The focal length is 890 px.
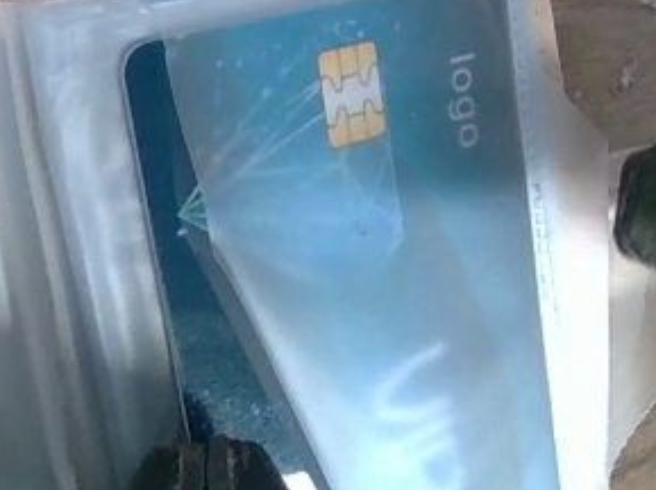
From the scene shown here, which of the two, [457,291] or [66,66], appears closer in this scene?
[66,66]

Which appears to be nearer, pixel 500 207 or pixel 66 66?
pixel 66 66

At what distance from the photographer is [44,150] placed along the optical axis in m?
0.082

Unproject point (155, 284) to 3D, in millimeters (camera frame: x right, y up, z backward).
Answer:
(-18, -4, -89)

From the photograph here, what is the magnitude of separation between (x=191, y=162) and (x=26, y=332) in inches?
0.92

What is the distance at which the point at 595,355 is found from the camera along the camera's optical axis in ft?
0.475

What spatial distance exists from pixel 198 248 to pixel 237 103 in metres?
0.015

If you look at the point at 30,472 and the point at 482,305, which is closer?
the point at 30,472

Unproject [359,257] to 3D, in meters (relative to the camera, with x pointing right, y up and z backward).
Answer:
(0.003, -0.001, -0.105)

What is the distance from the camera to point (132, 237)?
0.285ft

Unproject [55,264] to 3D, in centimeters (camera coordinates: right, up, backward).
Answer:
(-2.6, -0.2, -8.4)

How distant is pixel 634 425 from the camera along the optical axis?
0.163 meters

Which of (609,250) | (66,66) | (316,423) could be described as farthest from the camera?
(609,250)

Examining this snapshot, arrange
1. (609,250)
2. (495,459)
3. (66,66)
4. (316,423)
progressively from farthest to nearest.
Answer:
1. (609,250)
2. (495,459)
3. (316,423)
4. (66,66)

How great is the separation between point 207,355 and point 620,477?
0.325 feet

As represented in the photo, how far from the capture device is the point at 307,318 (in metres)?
0.101

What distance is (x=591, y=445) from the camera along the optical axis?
145 millimetres

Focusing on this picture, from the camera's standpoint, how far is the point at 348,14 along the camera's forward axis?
100 mm

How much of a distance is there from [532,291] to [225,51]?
61mm

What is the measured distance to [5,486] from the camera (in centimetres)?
8.3

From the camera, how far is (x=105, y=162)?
84 mm

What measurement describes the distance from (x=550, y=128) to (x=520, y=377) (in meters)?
0.036
